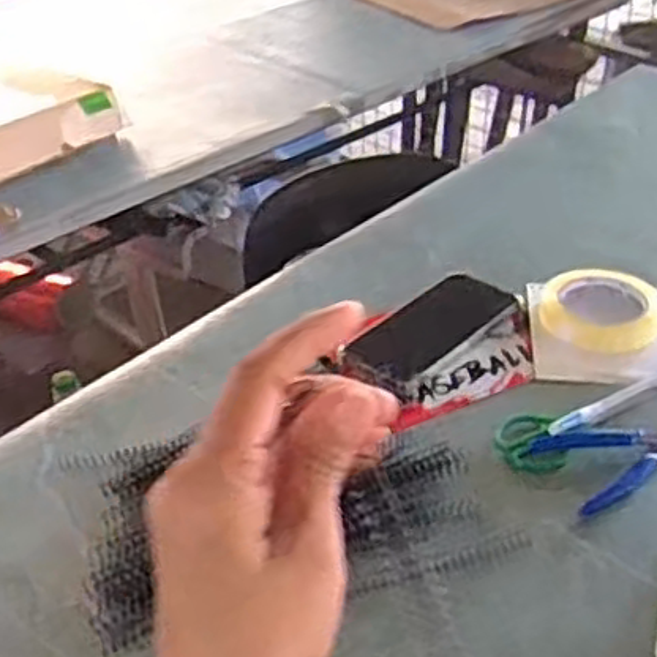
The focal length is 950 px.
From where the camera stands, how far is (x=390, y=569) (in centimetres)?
61.3

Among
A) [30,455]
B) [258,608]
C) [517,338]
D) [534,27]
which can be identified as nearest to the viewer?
[258,608]

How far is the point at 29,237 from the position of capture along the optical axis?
128.1cm

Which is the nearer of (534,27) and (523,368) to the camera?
(523,368)

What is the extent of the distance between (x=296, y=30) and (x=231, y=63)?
0.197 metres

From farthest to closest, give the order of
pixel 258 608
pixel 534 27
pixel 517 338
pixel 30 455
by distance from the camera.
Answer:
1. pixel 534 27
2. pixel 517 338
3. pixel 30 455
4. pixel 258 608

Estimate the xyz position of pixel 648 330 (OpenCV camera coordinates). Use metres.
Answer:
(0.281, 0.003, 0.823)

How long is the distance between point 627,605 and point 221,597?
1.312ft

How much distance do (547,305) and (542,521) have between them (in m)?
0.263

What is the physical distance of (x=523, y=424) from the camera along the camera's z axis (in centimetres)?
72.4

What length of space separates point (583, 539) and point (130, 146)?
40.74 inches

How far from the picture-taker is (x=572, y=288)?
0.867m

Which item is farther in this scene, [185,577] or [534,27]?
[534,27]

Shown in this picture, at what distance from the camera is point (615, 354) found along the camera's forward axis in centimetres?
81.2

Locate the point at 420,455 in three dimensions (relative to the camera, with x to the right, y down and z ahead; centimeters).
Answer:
(6.8, 9.3, 68.6)

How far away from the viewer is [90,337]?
75.74 inches

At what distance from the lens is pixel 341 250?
3.302 ft

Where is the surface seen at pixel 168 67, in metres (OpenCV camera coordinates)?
(-0.301, -0.492, 1.871)

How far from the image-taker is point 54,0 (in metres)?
2.318

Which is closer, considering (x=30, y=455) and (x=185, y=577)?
(x=185, y=577)

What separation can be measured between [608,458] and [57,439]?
0.418 metres

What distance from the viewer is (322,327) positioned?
29.4 centimetres

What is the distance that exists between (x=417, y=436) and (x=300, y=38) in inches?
54.02
